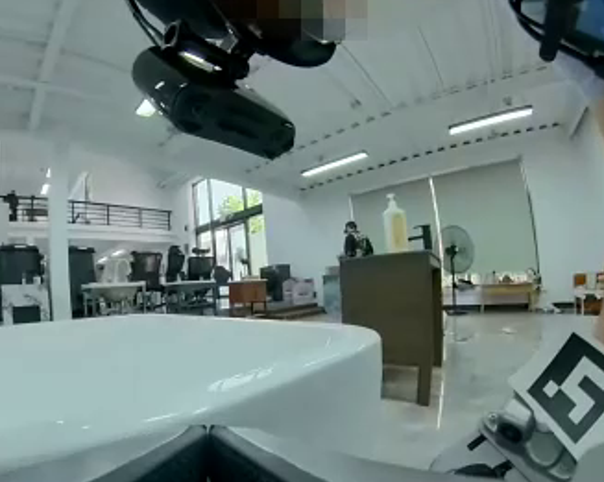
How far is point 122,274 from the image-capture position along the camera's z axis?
3027mm

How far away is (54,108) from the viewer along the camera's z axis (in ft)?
7.511

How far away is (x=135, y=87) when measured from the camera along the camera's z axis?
8.354 feet

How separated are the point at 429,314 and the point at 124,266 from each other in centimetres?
334.8

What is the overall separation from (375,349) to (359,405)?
5.7cm

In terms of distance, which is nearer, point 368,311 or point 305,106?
point 368,311

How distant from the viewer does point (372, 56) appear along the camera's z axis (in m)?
2.878

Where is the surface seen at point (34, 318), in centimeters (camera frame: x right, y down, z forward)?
(-237.3, 64.7, 167.5)

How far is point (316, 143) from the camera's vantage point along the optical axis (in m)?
4.580

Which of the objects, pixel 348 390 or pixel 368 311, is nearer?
pixel 348 390

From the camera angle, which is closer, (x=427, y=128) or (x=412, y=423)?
(x=412, y=423)

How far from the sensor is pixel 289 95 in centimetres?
334.3

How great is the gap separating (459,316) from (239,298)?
3688mm

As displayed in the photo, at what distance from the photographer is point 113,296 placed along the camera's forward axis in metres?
2.764

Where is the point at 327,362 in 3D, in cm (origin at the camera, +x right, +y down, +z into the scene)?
(2.3, 9.1, 20.5)

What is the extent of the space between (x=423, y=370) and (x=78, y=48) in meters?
3.521

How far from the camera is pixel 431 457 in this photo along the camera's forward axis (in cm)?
84.8

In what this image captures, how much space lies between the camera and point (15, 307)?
1.556 metres

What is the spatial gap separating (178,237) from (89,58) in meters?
3.703

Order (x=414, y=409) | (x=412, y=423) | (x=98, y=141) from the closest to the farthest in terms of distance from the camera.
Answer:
(x=412, y=423) → (x=414, y=409) → (x=98, y=141)

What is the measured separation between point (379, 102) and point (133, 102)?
3.065 metres

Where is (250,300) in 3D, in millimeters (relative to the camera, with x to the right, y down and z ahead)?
(-852, 1007, 4656)

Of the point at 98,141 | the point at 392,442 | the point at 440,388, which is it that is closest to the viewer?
the point at 392,442
